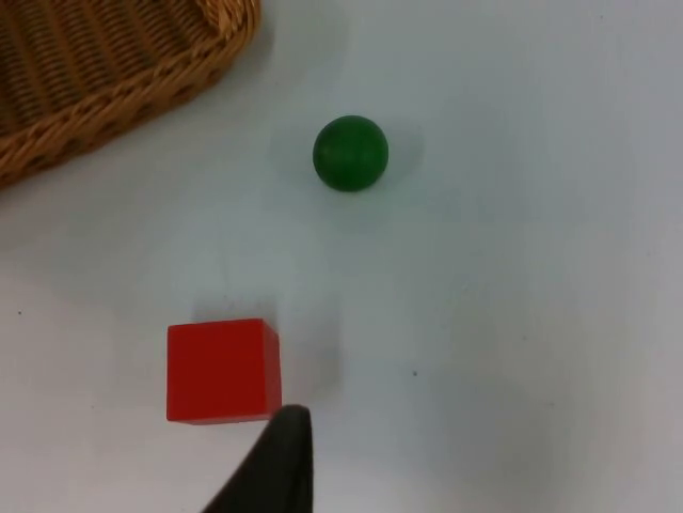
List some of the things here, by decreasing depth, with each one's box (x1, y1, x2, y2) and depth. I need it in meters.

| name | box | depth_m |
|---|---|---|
| brown wicker basket | [0, 0, 259, 187] | 0.417 |
| green ball | [313, 115, 388, 191] | 0.359 |
| red cube | [166, 318, 282, 424] | 0.317 |

